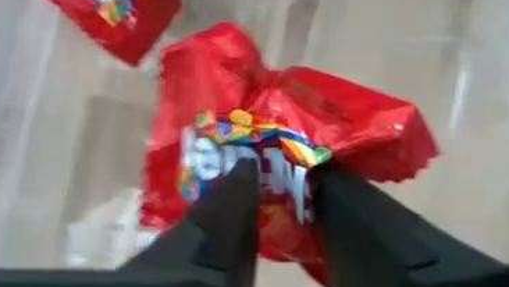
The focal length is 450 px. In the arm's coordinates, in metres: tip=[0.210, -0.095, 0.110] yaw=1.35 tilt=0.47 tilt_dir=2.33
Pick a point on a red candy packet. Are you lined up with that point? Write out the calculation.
Red candy packet: pixel (283, 134)
Spot straight below the gripper: (293, 183)
Gap right in the picture ≈ -0.007 m
Gap up in the picture ≈ 0.013 m
Picture right, in the arm's axes = (cos(yaw), sin(yaw)) = (cos(1.35), sin(1.35)) = (0.219, 0.976)
Picture up, in the arm's axes = (-sin(yaw), cos(yaw)) = (-0.976, 0.219)
Move = gap right × picture right + gap up × picture up = -0.007 × (0.219, 0.976) + 0.013 × (-0.976, 0.219) = (-0.014, -0.004) m
Goal = tip + move = (0.210, -0.095) + (-0.014, -0.004) = (0.196, -0.099) m
Distance to move = √((-0.014)² + (-0.004)²) = 0.015 m
Lined up (within 0.02 m)? 0.015 < 0.02, so yes
